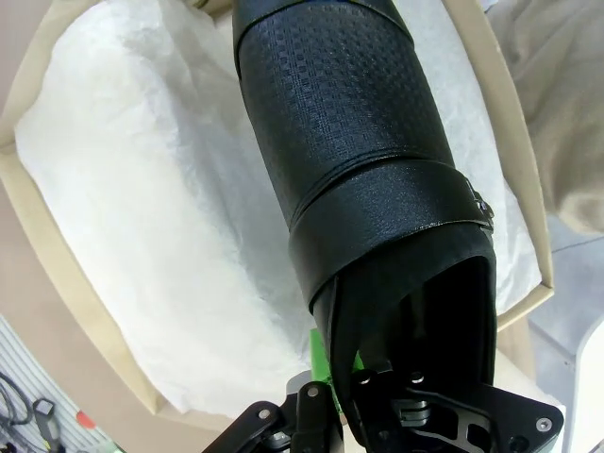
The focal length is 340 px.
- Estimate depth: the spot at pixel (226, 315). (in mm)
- 212 mm
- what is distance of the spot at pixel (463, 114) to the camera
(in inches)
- 7.9 in
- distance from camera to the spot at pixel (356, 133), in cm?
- 10.0 cm
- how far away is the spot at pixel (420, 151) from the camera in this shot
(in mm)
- 102 mm
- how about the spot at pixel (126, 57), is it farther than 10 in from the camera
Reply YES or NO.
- NO
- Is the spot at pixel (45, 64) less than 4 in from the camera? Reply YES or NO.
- NO
